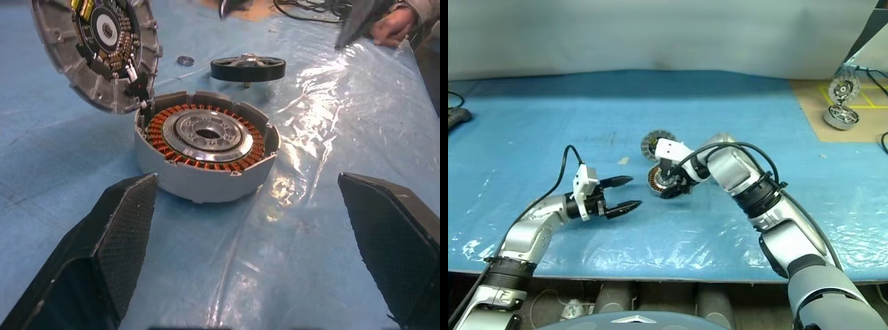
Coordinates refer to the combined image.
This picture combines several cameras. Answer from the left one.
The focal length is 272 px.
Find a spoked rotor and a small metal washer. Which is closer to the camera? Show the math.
Spoked rotor: at (247, 68), depth: about 27.3 cm
Small metal washer: at (185, 61), depth: about 33.0 cm
Compare the depths: 27.3 < 33.0
Closer to the camera: spoked rotor
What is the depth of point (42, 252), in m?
0.126
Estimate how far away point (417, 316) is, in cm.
6.4
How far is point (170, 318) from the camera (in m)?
0.119
